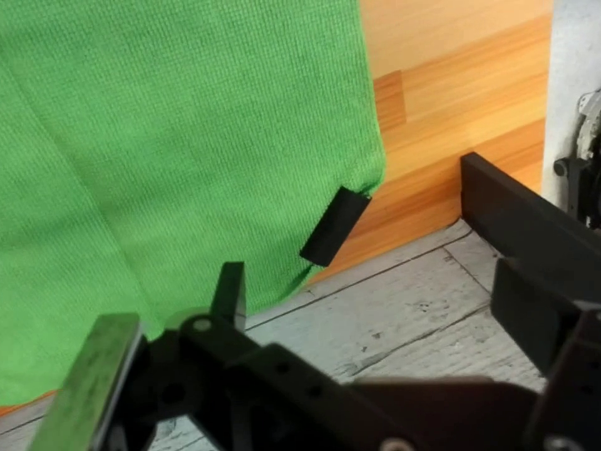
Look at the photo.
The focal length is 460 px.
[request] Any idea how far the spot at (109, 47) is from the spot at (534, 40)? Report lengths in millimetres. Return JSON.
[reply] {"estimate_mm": 211}
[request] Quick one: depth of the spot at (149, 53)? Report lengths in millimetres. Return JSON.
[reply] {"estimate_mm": 196}
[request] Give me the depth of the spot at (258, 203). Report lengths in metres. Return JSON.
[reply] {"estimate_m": 0.25}
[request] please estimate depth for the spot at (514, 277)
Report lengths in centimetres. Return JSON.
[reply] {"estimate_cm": 15}
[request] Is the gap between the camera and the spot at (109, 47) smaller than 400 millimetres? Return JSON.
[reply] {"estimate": true}
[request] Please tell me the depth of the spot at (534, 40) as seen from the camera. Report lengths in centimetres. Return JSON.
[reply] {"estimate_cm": 24}
